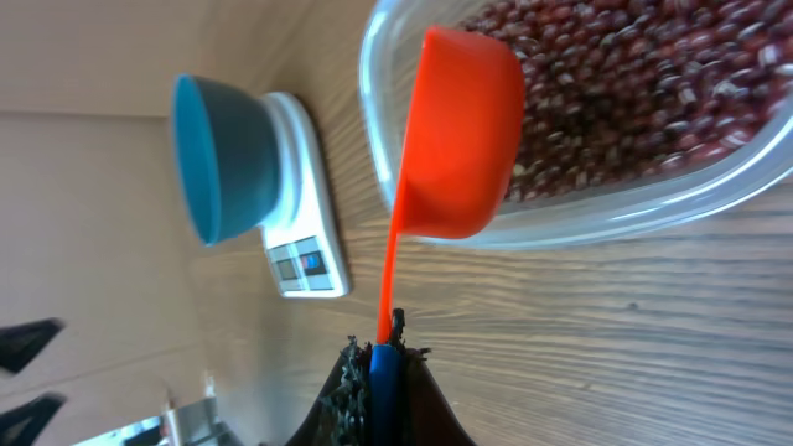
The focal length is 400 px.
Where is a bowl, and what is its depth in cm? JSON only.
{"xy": [221, 125], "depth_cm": 33.0}
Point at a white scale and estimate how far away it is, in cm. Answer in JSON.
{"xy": [299, 228], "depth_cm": 41.0}
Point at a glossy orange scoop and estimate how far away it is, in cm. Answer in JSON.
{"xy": [466, 103], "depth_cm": 10.8}
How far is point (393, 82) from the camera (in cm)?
19.4
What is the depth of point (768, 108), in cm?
11.5
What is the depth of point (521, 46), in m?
0.174
